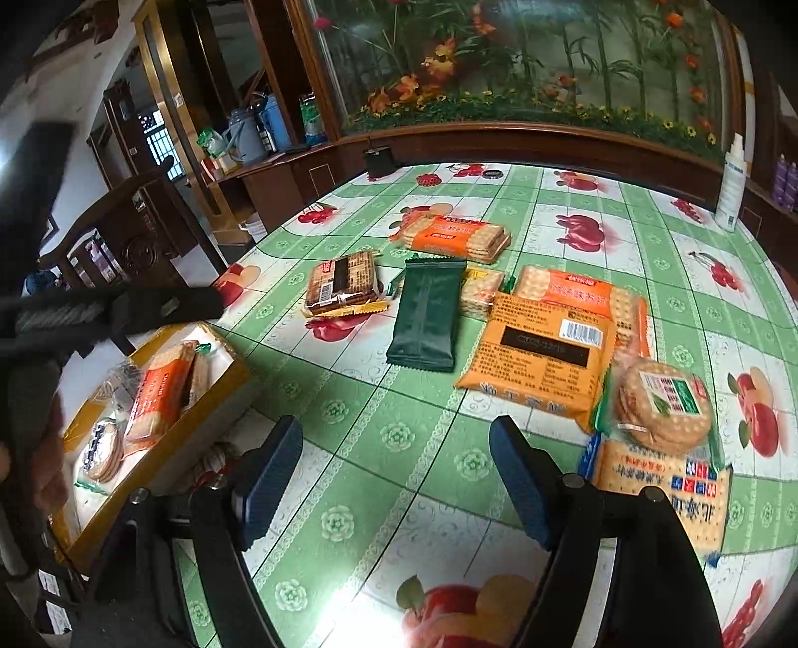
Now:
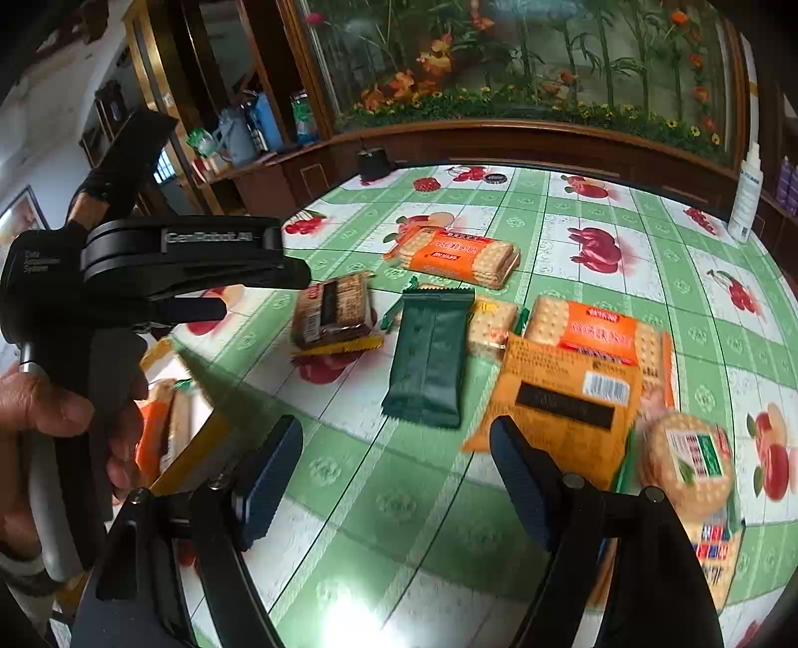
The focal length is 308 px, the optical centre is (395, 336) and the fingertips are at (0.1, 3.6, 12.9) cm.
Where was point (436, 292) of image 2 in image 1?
[434, 261]
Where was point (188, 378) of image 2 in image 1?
[209, 343]
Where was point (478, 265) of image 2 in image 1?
[471, 243]
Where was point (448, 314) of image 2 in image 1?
[443, 277]
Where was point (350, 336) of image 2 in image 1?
[359, 300]
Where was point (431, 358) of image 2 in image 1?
[429, 312]
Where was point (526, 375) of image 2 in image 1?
[510, 321]
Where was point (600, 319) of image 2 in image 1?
[578, 283]
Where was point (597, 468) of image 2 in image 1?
[575, 398]
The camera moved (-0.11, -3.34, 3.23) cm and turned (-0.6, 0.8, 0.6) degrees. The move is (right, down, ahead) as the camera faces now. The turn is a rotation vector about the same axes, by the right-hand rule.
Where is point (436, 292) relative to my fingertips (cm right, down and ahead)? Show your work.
Match in image 1: (434, 261)
Lens distortion: small
With the camera's turn undone = (434, 261) rotated by (0.6, -0.8, -0.6) degrees = (429, 257)
Shift in y = 257 - 292 = -35 px
Pixels from centre = 257 - 336 = -79 px
Depth = (focal length × move down - pixels from centre × move ahead) / shift = (308 × (-3.34) - (-79) × 3.23) / (-35) = (-1028.72 - (-255.17)) / (-35) = -773.55 / (-35) = 22.1 cm
Right of the camera = (x - centre x) × depth / focal length = (436 - 395) × 22.1 / 308 = 2.9 cm
Down from the camera = (y - centre y) × depth / focal length = (292 - 336) × 22.1 / 308 = -3.2 cm
Offset = (right, down, depth) - fingertips = (2.9, -3.2, 22.1) - (0.1, 3.6, 12.9) = (2.8, -6.8, 9.2) cm
Is that point where the fingertips would close? no
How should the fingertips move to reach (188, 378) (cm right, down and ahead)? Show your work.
Match in image 1: (209, 343)
Lens distortion: too large to triangulate
Estimated depth ≈ 24.1 cm
Right of the camera ≈ -19.6 cm
Down from the camera ≈ 3.9 cm
Offset = (right, down, depth) - fingertips = (-19.6, 3.9, 24.1) - (0.1, 3.6, 12.9) = (-19.7, 0.3, 11.2) cm
Is that point where the fingertips would close? no
